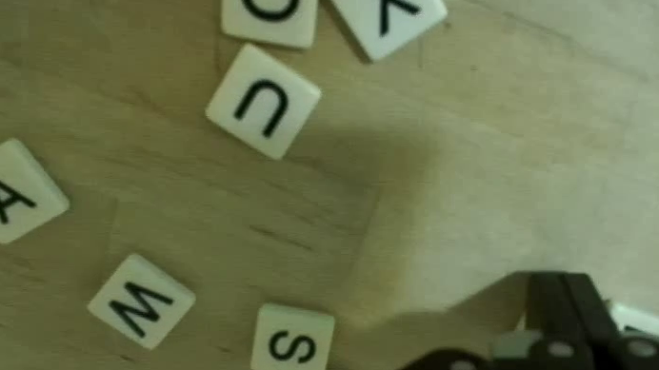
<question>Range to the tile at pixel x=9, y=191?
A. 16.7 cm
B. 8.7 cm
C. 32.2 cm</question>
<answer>A</answer>
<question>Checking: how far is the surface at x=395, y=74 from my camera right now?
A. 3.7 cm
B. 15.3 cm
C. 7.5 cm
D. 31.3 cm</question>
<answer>B</answer>
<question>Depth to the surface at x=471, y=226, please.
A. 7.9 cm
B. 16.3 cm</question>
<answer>B</answer>
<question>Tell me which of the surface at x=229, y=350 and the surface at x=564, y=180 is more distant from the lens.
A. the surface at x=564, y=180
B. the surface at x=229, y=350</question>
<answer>B</answer>
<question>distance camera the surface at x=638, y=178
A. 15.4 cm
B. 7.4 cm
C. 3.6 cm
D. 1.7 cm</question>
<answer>A</answer>
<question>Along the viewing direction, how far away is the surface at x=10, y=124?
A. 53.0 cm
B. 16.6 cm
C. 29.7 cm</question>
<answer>B</answer>
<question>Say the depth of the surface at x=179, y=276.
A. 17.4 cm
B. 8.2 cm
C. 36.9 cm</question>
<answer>A</answer>
